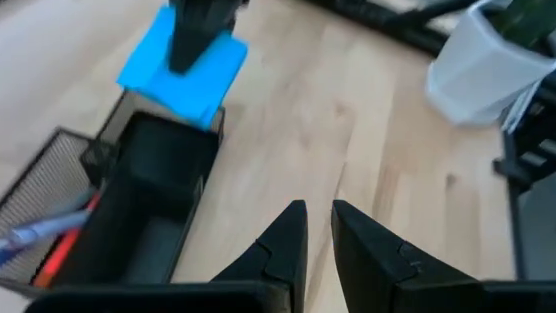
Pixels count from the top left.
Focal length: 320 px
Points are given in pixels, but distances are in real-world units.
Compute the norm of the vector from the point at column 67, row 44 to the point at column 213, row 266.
33 cm.
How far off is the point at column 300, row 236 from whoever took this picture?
8 cm.
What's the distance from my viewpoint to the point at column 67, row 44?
41 cm.
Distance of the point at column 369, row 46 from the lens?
55 cm.
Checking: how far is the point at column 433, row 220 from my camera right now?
38 cm.
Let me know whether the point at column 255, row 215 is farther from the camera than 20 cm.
Yes.
